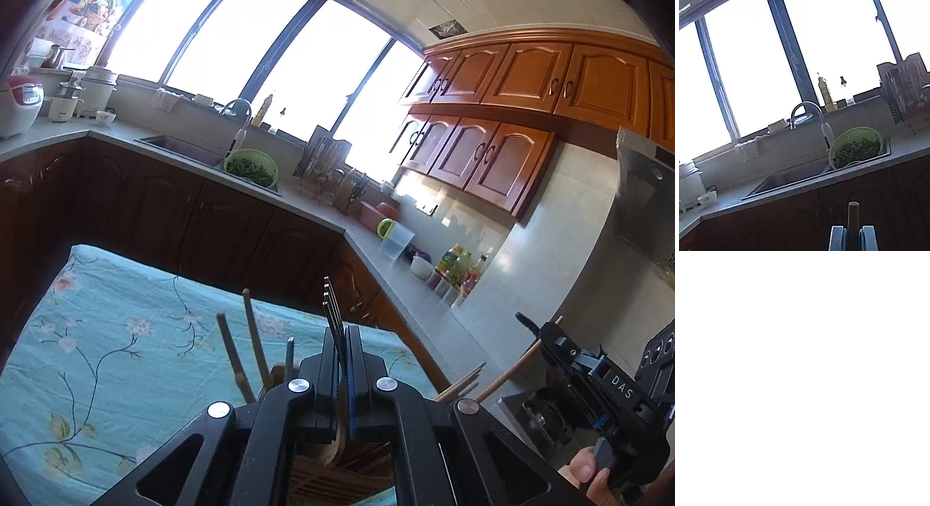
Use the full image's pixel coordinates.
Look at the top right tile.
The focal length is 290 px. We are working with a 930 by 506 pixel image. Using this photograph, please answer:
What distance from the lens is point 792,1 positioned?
1958mm

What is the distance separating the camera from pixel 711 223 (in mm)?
1444

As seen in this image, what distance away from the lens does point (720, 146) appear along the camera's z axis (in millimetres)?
2191

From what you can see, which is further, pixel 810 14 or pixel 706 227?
pixel 810 14

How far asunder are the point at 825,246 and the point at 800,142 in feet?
2.385

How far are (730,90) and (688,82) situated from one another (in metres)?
0.411

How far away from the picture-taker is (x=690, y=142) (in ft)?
7.557

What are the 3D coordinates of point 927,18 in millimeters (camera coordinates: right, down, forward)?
(800, -754, 1716)

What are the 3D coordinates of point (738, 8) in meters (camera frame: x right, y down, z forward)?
(-0.539, -0.922, 2.078)

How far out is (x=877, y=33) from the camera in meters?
1.827

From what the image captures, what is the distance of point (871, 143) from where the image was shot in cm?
147.1

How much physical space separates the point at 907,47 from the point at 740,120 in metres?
1.332

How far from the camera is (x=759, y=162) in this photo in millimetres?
1939

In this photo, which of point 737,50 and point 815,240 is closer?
point 815,240

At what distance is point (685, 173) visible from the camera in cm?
179.8

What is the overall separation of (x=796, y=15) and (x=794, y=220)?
1.400 m

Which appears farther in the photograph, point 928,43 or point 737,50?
point 737,50
